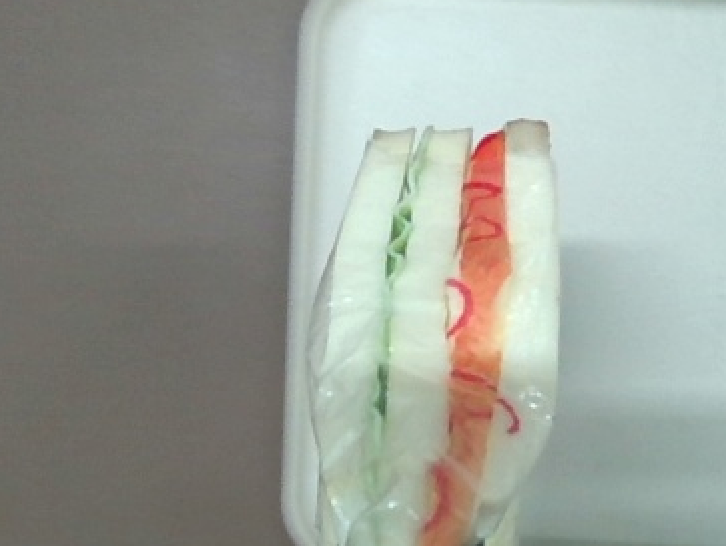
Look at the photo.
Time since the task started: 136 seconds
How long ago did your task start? 136 seconds ago
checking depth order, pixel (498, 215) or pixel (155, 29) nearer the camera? Pixel (498, 215).
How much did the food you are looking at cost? Can't tell from the photo.
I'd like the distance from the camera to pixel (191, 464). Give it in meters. 0.371 metres.
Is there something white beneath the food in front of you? Yes, there is a white surface beneath it.
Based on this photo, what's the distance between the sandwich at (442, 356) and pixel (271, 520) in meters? 0.249 metres.
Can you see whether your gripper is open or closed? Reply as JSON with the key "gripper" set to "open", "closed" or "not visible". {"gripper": "not visible"}
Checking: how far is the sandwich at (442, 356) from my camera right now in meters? 0.144 metres.
